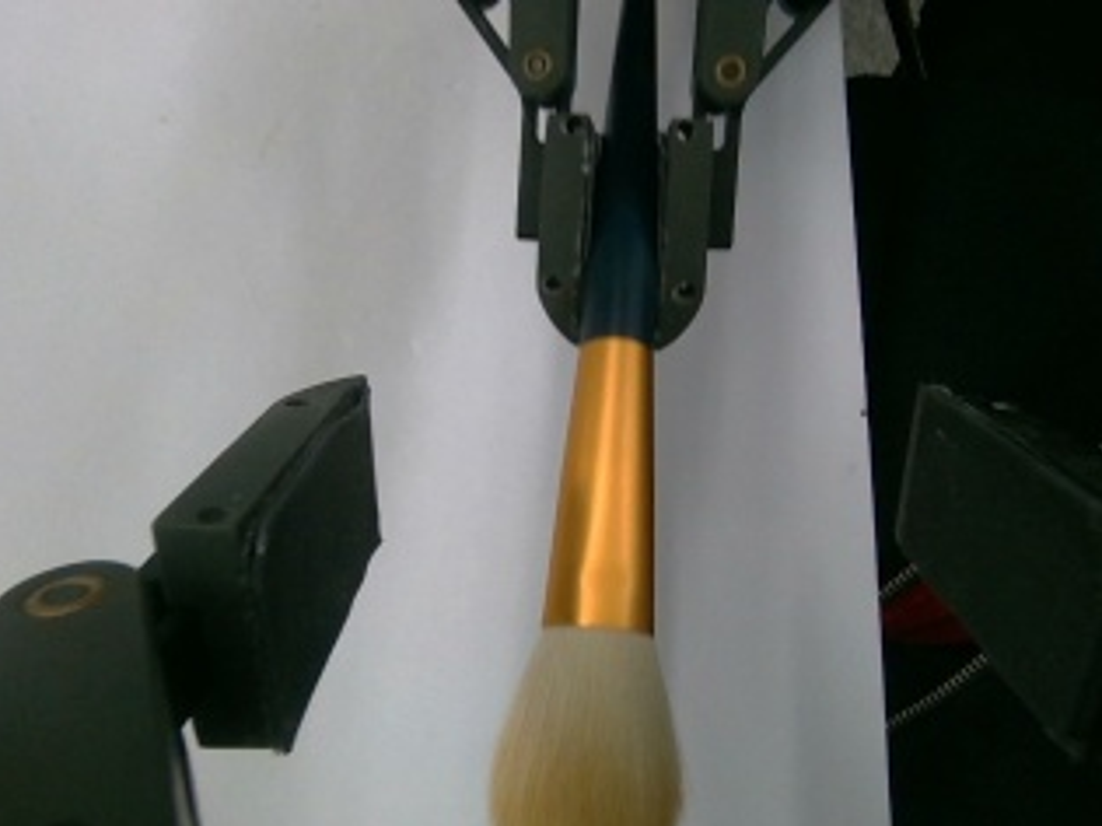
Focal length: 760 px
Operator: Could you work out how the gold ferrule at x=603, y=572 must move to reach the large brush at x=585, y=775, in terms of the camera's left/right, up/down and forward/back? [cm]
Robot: Left: 0.3 centimetres / down: 2.2 centimetres / back: 1.6 centimetres.
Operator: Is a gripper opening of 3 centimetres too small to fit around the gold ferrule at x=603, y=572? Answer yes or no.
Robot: No.
